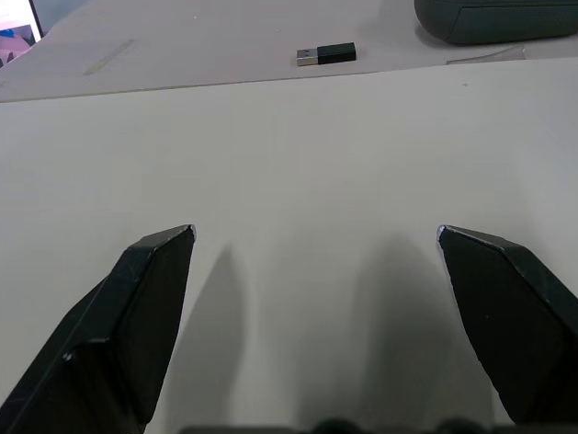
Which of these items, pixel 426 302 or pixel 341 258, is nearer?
pixel 426 302

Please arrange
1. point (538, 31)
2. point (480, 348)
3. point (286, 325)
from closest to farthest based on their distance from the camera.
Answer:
point (480, 348) < point (286, 325) < point (538, 31)

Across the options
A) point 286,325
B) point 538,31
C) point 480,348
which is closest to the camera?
point 480,348

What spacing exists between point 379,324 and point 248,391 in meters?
0.039

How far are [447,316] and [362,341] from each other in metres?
0.023

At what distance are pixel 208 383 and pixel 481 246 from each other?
0.076m

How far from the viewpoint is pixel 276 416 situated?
9.0cm

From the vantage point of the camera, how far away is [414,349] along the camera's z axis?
8.8 cm

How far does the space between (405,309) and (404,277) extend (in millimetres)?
10

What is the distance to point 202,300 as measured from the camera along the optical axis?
113 millimetres

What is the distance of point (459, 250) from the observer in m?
0.092

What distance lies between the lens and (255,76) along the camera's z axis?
0.221m

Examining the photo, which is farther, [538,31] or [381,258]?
[538,31]

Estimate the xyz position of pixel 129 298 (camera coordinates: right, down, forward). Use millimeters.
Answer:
(-28, 14, 63)

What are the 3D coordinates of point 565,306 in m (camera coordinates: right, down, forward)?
(0.048, 0.015, 0.061)

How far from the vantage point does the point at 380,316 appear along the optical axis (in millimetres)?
98

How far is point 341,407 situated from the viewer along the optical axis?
3.38 inches

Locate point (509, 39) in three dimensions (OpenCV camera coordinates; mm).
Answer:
(115, -93, 187)

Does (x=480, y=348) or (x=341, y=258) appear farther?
(x=341, y=258)

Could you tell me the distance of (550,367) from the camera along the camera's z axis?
0.061 m

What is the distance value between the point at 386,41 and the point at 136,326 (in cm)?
22.6

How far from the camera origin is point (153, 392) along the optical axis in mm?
70
